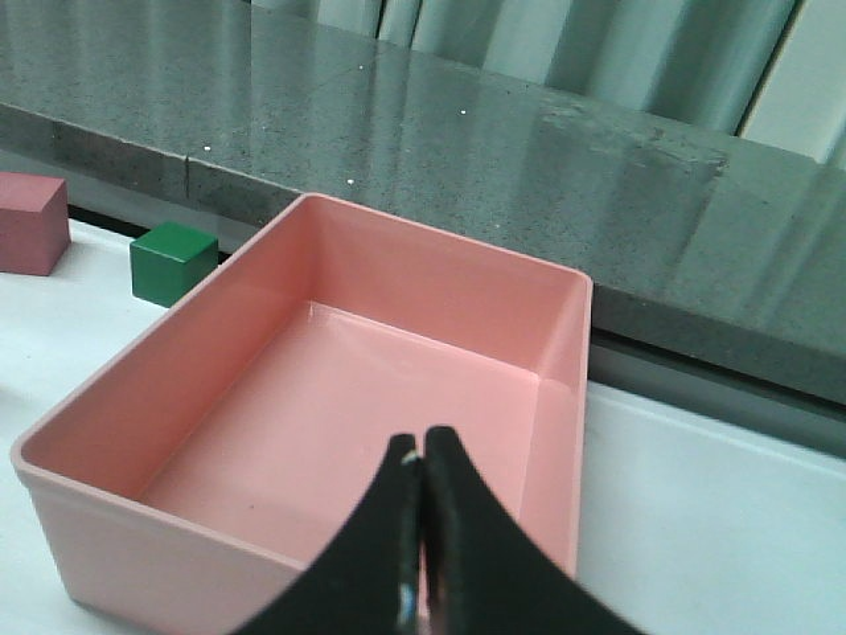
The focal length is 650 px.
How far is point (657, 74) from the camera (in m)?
1.031
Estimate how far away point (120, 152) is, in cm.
55.2
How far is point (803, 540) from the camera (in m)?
0.460
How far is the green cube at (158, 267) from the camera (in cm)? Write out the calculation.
Real size ~ 7.1 cm
Edges: (132, 290), (200, 232)
Apparent size = sqrt((200 - 132)**2 + (290 - 232)**2) = 89 px
Distance from the camera = focal length * real size / apparent size = 650 * 7.1 / 89 = 51.9 cm
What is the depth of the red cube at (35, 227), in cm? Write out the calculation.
Real size ~ 8.1 cm
Edges: (35, 175), (35, 274)
Apparent size = 274 - 175 = 99 px
Distance from the camera = focal length * real size / apparent size = 650 * 8.1 / 99 = 53.2 cm
